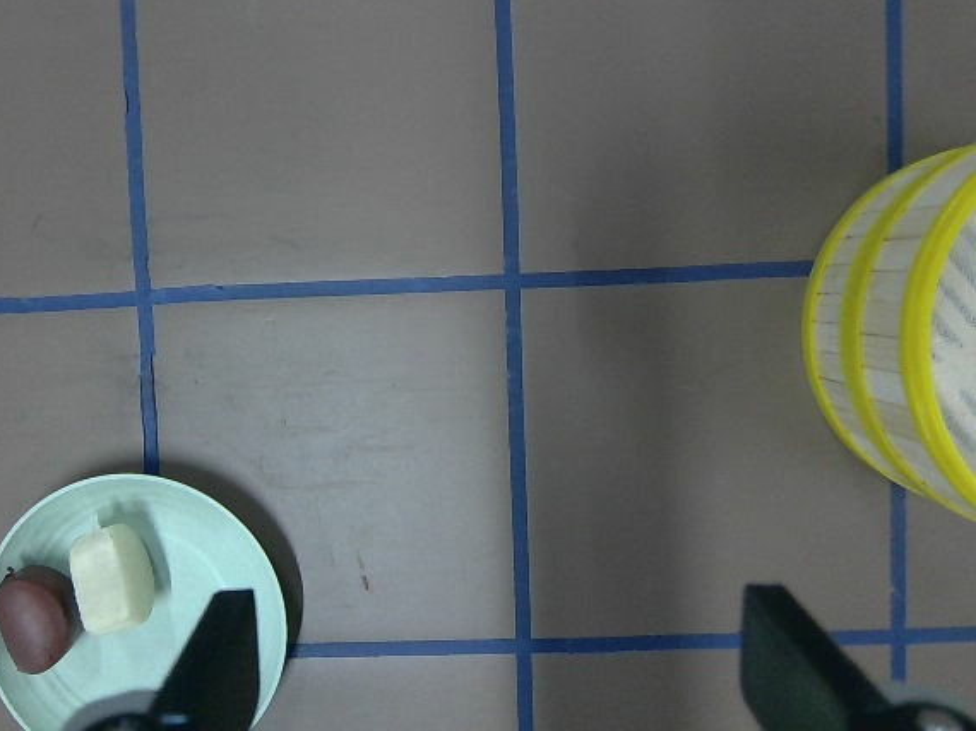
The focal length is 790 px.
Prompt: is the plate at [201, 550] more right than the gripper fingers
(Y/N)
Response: N.

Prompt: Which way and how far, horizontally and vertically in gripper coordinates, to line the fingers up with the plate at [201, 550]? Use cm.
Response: left: 16.7, then down: 13.2

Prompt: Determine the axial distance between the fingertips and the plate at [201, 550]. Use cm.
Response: 35.4

